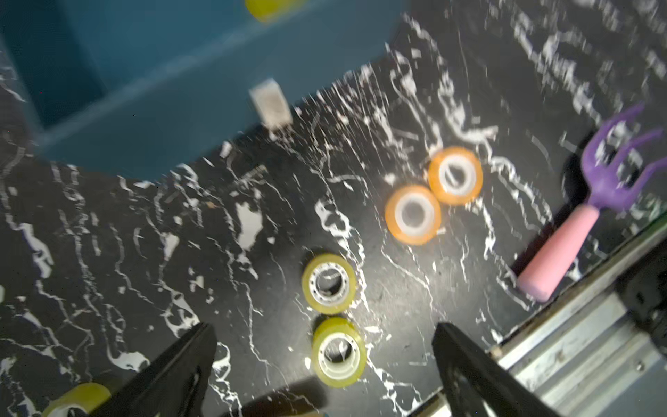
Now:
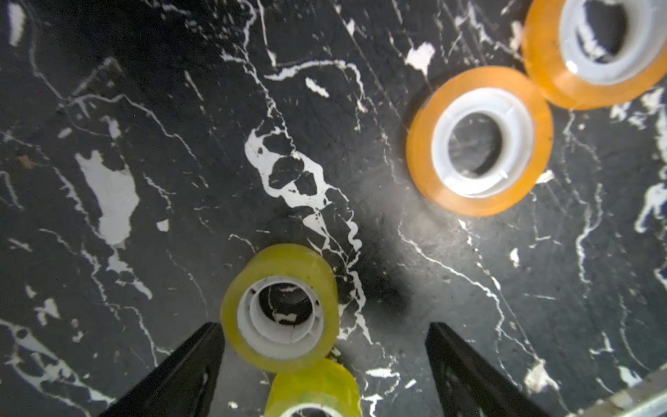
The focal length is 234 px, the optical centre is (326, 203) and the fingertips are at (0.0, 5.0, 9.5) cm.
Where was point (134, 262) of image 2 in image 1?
[252, 258]
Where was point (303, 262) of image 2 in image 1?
[340, 259]
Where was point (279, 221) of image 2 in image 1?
[327, 242]
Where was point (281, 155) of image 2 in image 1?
[331, 212]
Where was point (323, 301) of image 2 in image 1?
[348, 280]
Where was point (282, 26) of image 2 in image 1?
[336, 162]
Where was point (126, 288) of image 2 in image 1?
[245, 272]
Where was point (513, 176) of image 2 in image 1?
[428, 228]
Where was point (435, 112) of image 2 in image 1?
[396, 199]
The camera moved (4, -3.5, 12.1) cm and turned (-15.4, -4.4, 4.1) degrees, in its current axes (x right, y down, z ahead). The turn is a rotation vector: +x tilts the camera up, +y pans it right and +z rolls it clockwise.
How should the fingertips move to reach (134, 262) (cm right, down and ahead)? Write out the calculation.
In image 1: (252, 258)
Lens distortion: small
Without the rotation = (252, 258) rotated by (15.4, 4.4, -4.1) degrees = (275, 198)
Parallax in x = 275 − 134 = 141 px
Pixels from centre = 275 − 326 = -51 px
Depth = (focal length × move right − pixels from centre × move ahead) / parallax = (234 × 4 − (-51) × 12.1) / 141 = (936 − (-617.1)) / 141 = 1553.1 / 141 = 11.0 cm
Right of the camera ≈ -9.0 cm
Down from the camera ≈ 2.6 cm
From the fingertips = (right, down, depth) − fingertips = (-9.0, 2.6, 11.0) − (0.0, 5.0, 9.5) = (-9.0, -2.4, 1.5) cm
Between the fingers? no
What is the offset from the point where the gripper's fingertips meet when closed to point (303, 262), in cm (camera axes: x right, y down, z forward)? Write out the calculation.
In image 1: (340, 259)
Lens distortion: small, but non-square pixels can throw off triangulation
Depth by eye ≈ 9.6 cm
Right of the camera = (x − centre x) × depth / focal length = (303 − 326) × 9.6 / 234 = -0.9 cm
Down from the camera = (y − centre y) × depth / focal length = (262 − 203) × 9.6 / 234 = 2.4 cm
From the fingertips = (right, down, depth) − fingertips = (-0.9, 2.4, 9.6) − (0.0, 5.0, 9.5) = (-0.9, -2.6, 0.1) cm
Between the fingers? no
